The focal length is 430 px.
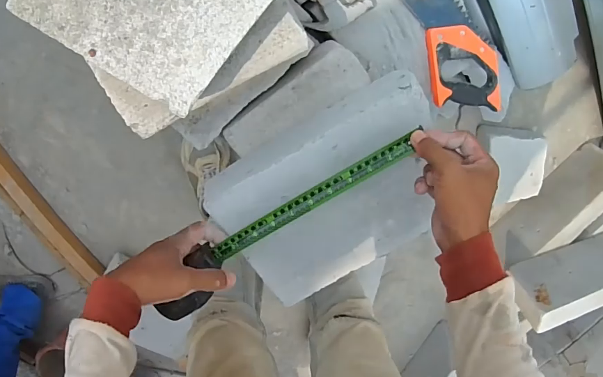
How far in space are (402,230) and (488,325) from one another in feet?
0.736

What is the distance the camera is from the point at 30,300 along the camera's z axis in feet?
3.447

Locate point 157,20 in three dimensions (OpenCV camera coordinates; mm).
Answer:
(-121, -146, 332)

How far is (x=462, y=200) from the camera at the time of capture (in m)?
0.388

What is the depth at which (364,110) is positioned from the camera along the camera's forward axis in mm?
486

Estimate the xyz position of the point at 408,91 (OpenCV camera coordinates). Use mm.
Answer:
(123, -115, 482)

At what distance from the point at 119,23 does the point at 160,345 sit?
101.0cm

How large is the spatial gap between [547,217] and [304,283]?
0.923 metres

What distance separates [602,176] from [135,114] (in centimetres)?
125.5

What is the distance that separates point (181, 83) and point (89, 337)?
0.243 m

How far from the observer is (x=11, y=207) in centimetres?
97.9

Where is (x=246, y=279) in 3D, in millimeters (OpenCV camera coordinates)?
(-99, 164, 759)

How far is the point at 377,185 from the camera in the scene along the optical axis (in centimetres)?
53.6

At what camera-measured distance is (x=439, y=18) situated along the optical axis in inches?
22.67

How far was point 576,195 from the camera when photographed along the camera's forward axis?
1096mm

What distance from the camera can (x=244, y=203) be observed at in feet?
1.651

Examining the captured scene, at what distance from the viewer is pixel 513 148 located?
1051mm
